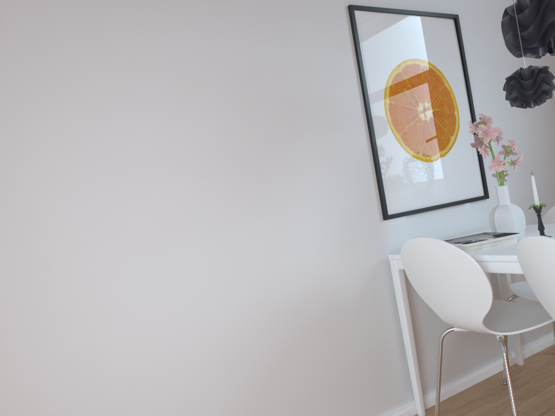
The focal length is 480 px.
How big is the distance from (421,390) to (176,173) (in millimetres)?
1521

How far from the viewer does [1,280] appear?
59.3 inches

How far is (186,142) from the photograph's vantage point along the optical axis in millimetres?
1853

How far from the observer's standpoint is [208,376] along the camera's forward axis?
1812 mm

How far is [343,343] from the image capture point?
7.01ft

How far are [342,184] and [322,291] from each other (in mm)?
496

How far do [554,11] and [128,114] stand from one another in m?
1.65

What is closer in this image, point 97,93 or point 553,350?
point 97,93

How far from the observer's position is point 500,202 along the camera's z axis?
84.6 inches

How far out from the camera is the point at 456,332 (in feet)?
8.19

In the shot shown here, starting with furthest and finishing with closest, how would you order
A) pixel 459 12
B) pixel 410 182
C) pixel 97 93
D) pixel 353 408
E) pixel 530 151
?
pixel 530 151 → pixel 459 12 → pixel 410 182 → pixel 353 408 → pixel 97 93

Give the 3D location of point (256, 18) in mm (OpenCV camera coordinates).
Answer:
(-30, -790, 2061)

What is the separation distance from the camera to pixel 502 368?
2617 millimetres

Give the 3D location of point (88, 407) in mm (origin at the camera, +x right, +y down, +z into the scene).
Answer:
(-580, 680, 1597)

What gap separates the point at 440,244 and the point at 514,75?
2.29ft

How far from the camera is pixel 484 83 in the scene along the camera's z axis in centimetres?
280

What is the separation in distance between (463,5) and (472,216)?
1221 mm

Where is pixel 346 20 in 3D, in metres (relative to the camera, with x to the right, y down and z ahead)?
(0.40, -0.88, 2.32)

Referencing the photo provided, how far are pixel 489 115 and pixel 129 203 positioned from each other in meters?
2.16

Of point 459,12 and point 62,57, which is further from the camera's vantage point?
point 459,12

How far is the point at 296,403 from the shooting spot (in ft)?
6.53

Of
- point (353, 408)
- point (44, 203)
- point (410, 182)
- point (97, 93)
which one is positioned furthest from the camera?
point (410, 182)

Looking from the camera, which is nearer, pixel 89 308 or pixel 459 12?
pixel 89 308
